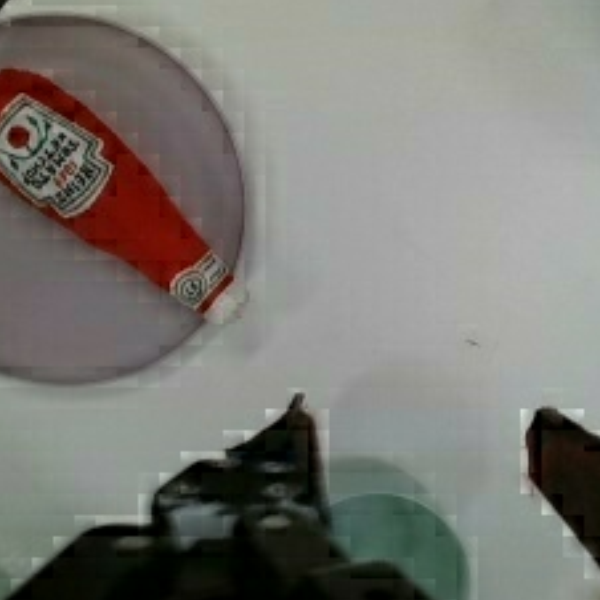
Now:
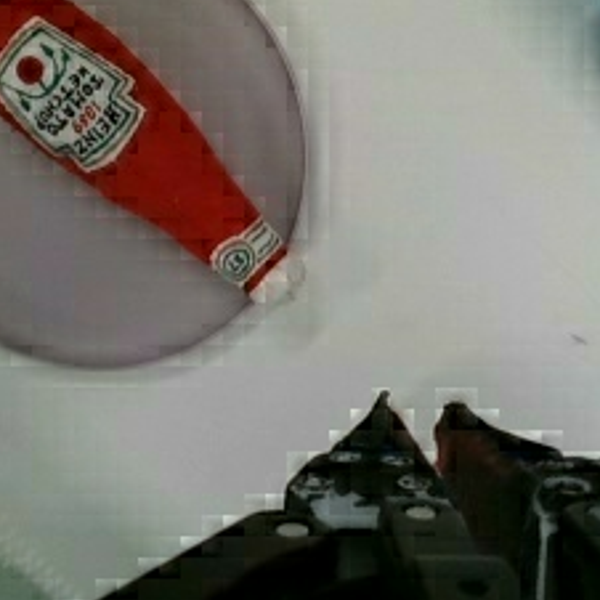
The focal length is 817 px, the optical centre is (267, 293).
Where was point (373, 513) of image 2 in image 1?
on the gripper
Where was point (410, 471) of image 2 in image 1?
on the gripper
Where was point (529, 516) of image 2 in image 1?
on the gripper
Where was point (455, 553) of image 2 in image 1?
on the gripper
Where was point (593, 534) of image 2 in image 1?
on the gripper
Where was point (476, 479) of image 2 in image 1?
on the gripper
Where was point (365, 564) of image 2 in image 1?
on the gripper
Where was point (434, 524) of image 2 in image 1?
on the gripper
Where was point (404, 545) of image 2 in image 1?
on the gripper
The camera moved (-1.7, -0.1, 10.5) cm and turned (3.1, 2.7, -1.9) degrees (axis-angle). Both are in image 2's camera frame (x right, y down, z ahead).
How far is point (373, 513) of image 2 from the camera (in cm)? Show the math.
Same point in image 1: it moves with the camera, so can't triangulate
Estimated depth ≈ 11.4 cm
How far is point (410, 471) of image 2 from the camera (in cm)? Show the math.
Same point in image 1: it moves with the camera, so can't triangulate
Estimated depth ≈ 13.1 cm
